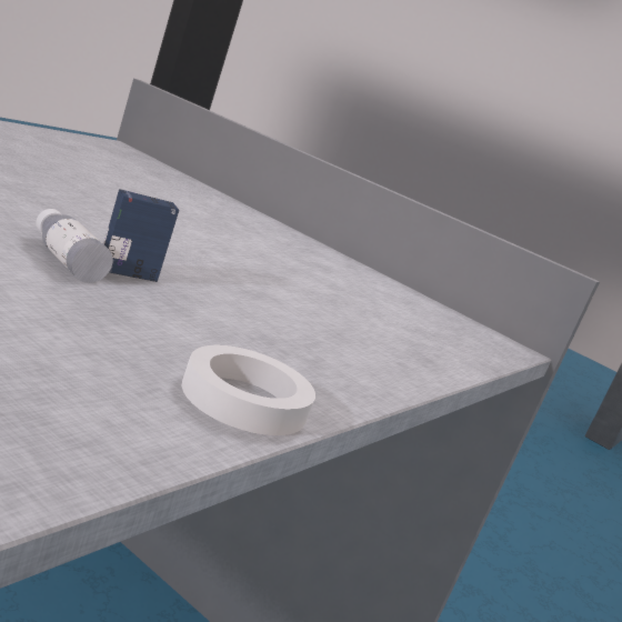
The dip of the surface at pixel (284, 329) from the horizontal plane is 0 degrees.
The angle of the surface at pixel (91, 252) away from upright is 0 degrees.
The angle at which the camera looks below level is 16 degrees.
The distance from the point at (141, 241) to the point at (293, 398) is 30 centimetres.
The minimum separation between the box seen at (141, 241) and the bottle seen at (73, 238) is 1 centimetre.
